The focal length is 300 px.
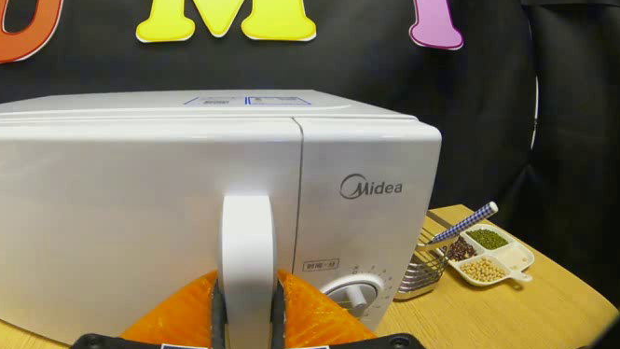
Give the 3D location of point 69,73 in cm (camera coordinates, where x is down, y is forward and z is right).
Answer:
(-21.1, 40.1, -45.5)

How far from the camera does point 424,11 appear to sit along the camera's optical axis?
571 mm

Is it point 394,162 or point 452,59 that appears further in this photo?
point 452,59

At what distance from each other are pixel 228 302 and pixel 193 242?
0.130ft

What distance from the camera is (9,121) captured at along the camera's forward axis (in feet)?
0.33

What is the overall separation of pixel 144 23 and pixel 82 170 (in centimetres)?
50.2

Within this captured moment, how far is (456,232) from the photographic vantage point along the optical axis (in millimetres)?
312

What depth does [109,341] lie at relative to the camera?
62 millimetres

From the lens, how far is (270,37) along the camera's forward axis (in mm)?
516

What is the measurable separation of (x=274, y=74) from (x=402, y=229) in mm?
471

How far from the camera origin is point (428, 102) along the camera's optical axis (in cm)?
64.3

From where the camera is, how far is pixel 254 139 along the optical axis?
0.12 m

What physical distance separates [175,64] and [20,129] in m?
0.45

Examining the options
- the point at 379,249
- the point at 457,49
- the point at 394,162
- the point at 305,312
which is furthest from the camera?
the point at 457,49

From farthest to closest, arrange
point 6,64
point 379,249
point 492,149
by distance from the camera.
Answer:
point 492,149
point 6,64
point 379,249

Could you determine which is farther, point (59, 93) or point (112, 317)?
point (59, 93)

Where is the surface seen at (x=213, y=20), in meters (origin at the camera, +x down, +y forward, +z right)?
(-0.333, 0.474, -0.174)

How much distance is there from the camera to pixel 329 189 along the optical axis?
0.442 ft

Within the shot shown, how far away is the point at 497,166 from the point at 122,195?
35.82 inches

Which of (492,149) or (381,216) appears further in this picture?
(492,149)

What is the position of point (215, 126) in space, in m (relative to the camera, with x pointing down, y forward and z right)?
(-0.022, 0.116, -0.039)

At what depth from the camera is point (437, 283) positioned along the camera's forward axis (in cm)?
34.3

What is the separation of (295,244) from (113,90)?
514 millimetres
